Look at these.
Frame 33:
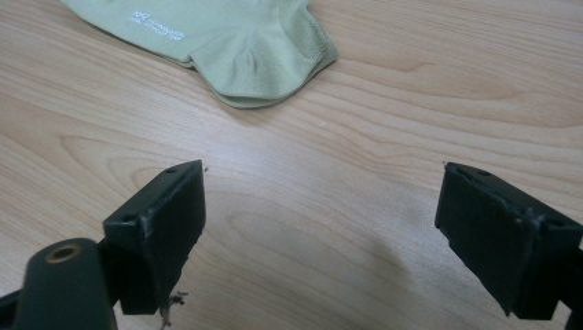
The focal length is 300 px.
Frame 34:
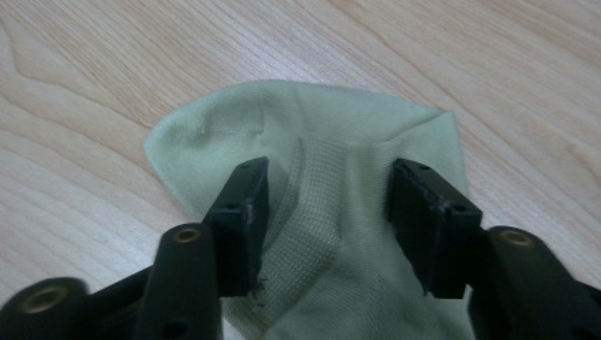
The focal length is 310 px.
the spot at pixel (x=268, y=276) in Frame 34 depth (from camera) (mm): 84
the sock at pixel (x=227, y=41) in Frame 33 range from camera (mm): 167
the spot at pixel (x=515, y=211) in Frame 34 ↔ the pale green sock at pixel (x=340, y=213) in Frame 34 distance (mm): 73
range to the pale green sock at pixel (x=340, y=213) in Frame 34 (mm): 85
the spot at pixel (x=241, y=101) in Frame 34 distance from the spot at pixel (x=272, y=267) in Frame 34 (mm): 47
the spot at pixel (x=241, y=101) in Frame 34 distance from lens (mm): 88
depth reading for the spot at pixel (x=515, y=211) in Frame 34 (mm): 112
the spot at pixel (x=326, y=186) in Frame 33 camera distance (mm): 134
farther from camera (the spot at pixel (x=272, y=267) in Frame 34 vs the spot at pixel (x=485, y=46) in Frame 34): spot at pixel (x=485, y=46) in Frame 34
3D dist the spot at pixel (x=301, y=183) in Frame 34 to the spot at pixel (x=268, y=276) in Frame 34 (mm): 27
